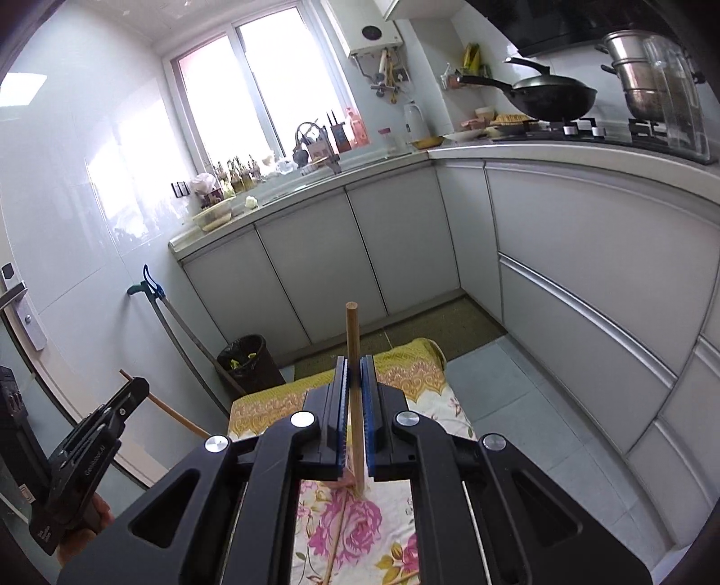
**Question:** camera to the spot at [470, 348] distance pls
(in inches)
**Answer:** Looks like 43.4 in.

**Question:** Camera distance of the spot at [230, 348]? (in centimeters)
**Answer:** Estimated at 118.6 cm.

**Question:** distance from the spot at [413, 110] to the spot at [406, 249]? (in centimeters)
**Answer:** Straight line: 87.5 cm.

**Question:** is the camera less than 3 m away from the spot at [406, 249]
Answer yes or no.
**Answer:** Yes.

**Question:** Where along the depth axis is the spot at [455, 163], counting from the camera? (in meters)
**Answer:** Around 0.891 m.

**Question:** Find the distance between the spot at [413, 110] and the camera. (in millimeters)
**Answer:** About 1308 mm from the camera.

